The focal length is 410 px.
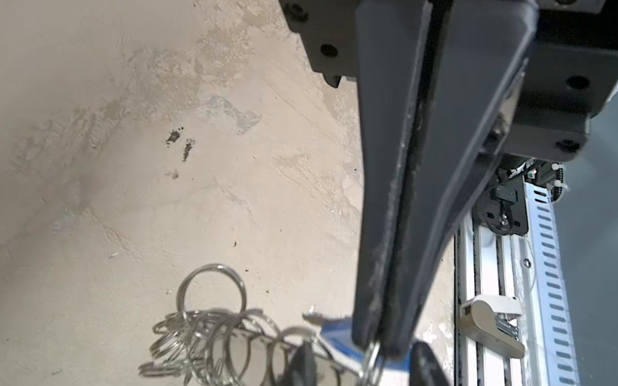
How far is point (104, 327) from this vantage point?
347mm

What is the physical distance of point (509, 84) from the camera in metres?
0.089

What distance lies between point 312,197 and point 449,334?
18.3 centimetres

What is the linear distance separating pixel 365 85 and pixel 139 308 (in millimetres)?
313

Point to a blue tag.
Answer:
(338, 337)

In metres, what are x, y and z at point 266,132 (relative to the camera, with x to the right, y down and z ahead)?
(-0.043, -0.063, 0.442)

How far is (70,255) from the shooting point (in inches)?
14.18

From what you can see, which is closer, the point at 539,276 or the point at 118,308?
the point at 118,308

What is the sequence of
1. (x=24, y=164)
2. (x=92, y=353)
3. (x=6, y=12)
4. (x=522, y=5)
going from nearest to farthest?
1. (x=522, y=5)
2. (x=92, y=353)
3. (x=24, y=164)
4. (x=6, y=12)

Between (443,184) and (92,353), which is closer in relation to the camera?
(443,184)

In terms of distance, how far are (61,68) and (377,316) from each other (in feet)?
1.425

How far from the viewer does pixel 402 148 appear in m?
0.094

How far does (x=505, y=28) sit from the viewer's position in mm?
87

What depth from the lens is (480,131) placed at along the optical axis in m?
0.088

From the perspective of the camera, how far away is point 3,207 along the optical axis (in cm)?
36.3

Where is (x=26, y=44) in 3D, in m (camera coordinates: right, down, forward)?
(-0.271, -0.139, 0.419)

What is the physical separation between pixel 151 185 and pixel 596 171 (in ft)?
1.872

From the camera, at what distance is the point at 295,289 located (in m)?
0.387
